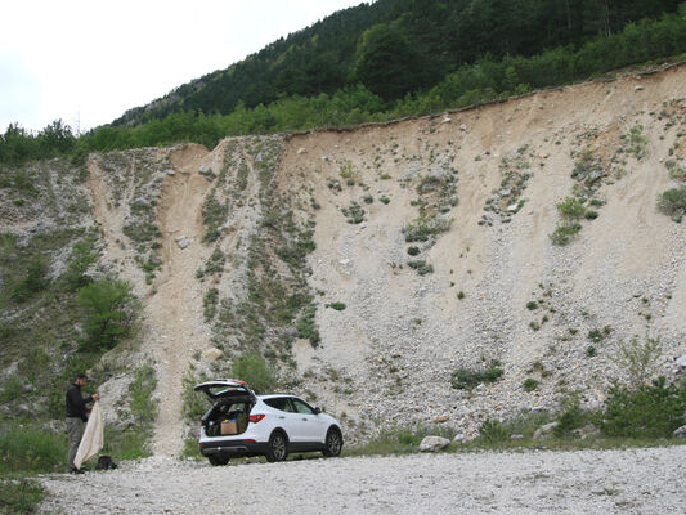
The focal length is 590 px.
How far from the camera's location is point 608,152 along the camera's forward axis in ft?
87.4

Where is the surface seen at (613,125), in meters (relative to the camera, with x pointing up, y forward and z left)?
(6.08, 27.55, -12.45)

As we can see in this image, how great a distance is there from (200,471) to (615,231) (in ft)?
60.5

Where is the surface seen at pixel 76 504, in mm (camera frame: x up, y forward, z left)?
(-2790, 6652, 3017)

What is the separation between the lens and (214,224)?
90.7 ft

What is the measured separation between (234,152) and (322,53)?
28920mm

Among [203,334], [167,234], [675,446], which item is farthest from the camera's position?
[167,234]

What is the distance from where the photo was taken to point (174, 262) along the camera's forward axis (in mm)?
25944

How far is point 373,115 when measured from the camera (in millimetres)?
35134

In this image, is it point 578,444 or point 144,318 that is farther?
point 144,318

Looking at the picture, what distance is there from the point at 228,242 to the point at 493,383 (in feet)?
43.3

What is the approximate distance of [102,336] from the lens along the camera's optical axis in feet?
67.6

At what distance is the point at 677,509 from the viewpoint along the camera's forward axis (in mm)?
6530

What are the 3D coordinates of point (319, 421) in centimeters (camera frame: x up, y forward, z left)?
(-373, 1346, 53)

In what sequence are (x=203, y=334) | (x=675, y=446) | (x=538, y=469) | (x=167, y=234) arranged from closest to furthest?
1. (x=538, y=469)
2. (x=675, y=446)
3. (x=203, y=334)
4. (x=167, y=234)

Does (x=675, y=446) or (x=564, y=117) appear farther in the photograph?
(x=564, y=117)

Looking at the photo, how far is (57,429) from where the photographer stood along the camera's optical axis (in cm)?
1652

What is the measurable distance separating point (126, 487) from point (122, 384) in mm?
10854

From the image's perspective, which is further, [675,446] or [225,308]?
[225,308]

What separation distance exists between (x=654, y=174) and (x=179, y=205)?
851 inches

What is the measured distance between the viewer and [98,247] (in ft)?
85.2

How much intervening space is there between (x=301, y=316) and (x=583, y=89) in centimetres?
1852

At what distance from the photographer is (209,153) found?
32.7 metres
